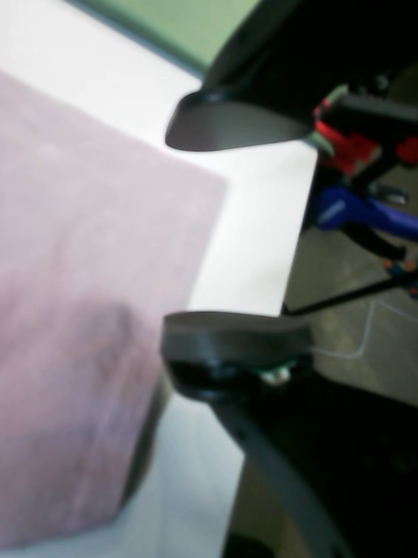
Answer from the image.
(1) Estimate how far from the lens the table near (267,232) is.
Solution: 202 mm
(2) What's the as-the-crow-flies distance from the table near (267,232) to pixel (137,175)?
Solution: 79 mm
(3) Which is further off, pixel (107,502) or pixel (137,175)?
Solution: pixel (137,175)
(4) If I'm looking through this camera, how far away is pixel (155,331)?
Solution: 165 mm
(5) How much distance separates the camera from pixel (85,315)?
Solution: 157 mm
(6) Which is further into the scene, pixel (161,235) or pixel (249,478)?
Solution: pixel (249,478)
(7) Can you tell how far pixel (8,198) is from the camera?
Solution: 158 mm
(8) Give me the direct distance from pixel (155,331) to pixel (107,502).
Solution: 64 mm
